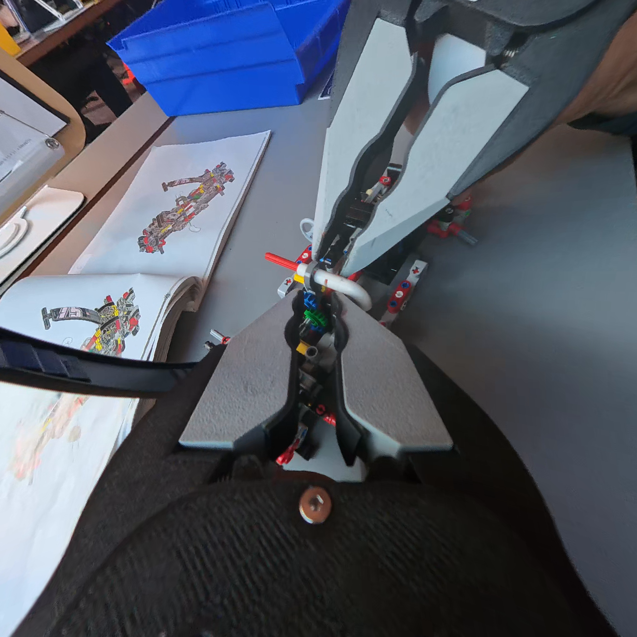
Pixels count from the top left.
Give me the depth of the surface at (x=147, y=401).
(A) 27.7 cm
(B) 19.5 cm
B

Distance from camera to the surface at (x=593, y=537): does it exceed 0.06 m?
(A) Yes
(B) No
A

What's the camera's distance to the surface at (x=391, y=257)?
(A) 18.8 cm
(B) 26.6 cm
A

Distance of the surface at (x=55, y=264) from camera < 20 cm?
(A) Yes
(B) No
B

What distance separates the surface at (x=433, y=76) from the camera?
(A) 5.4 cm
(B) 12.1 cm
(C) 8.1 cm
B

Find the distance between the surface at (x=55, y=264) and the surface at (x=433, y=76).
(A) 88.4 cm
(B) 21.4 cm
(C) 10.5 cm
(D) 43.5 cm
D

